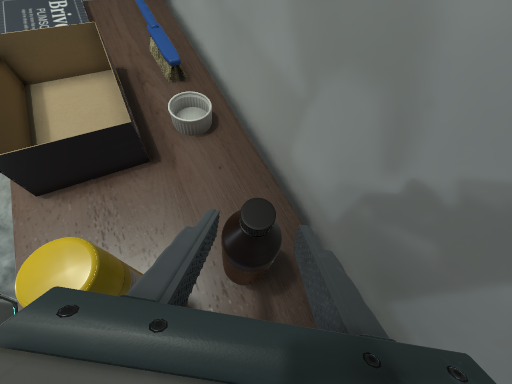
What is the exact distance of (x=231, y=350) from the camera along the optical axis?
2.38 inches

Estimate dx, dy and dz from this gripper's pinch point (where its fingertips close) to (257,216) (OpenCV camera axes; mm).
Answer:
(0, -10, 15)

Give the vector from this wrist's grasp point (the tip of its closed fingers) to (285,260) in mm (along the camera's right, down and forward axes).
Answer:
(50, 85, 206)

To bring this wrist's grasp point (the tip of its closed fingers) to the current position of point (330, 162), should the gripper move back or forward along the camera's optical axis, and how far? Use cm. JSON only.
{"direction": "forward", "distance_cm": 12.5}

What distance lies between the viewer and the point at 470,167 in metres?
0.181

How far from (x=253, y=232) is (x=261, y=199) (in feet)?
0.107

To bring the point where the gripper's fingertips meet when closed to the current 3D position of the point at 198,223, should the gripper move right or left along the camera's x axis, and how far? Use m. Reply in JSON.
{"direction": "left", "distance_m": 0.041}

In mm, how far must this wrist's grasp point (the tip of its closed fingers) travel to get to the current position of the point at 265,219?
18

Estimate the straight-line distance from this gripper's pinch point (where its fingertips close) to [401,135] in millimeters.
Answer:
160

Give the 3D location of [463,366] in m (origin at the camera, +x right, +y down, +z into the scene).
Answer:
(0.060, 0.050, 0.069)

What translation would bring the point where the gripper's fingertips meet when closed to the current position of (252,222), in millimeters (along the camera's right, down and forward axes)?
(-4, -5, 12)

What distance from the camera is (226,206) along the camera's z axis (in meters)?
0.450

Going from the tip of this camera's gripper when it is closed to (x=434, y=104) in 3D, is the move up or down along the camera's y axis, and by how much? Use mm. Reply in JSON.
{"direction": "up", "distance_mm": 102}

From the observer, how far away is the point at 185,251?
0.124 meters

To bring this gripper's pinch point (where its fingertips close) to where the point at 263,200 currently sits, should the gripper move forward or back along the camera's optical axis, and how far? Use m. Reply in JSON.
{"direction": "forward", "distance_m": 0.024}

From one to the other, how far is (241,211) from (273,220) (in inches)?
1.21

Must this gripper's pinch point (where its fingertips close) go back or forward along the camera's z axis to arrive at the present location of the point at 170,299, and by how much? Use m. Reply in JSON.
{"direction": "back", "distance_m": 0.115}

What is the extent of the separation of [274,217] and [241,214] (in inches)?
1.21

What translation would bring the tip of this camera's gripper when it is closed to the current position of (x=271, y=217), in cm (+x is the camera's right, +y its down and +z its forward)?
(1.3, -0.9, 1.6)

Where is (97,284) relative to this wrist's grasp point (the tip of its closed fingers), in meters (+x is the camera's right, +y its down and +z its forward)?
(-0.121, 0.037, -0.025)
